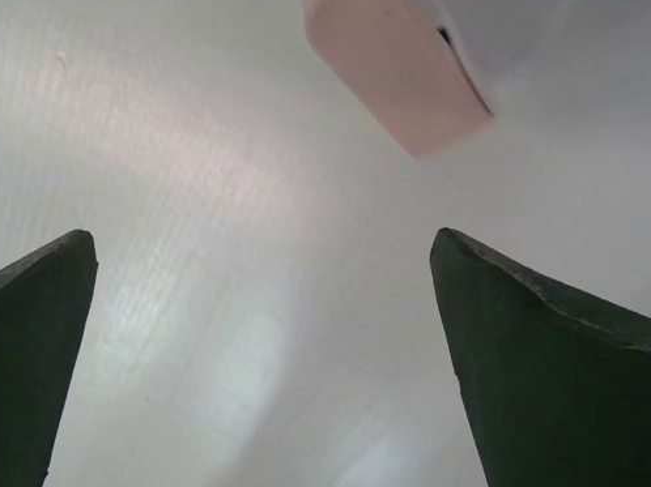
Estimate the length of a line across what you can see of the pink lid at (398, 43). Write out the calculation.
Actual span: about 2.4 cm
Edge pixels: (345, 82), (431, 20)
Span in the image = sqrt((431 - 345)^2 + (82 - 20)^2) = 106 px
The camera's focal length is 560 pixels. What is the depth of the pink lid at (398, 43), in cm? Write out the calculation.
Depth = focal length * actual span / span in the image = 560 * 2.4 / 106 = 12.7 cm
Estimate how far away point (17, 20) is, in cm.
19.0
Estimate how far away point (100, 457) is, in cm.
31.8
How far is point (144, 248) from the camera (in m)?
0.229
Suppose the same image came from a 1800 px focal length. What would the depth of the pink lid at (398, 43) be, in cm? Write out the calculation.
Depth = focal length * actual span / span in the image = 1800 * 2.4 / 106 = 40.8 cm
